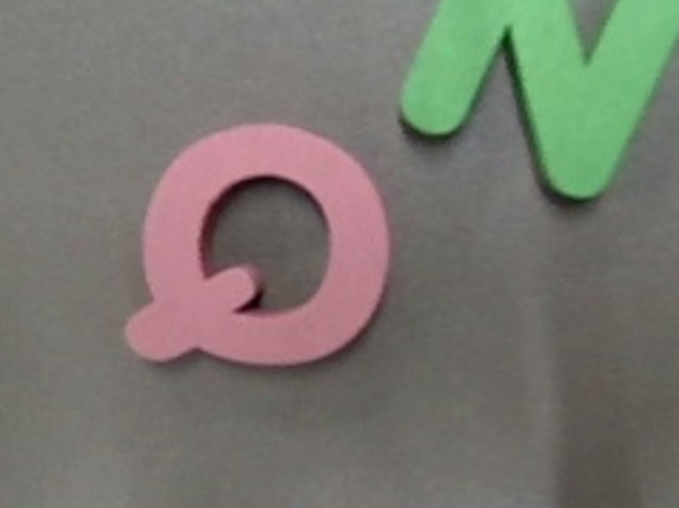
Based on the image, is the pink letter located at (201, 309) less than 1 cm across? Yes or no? No.
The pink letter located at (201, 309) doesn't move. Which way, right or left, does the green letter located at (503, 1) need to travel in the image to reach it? Left.
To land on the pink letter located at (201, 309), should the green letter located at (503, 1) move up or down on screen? Down.
